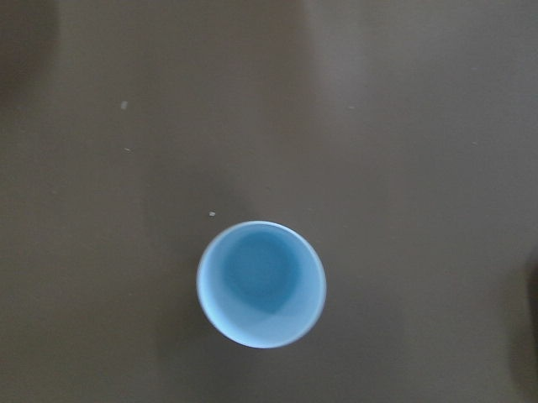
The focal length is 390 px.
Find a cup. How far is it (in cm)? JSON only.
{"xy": [261, 279], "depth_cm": 28.8}
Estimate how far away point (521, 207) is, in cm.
30.7
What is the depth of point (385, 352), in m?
0.301
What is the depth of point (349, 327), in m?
0.302
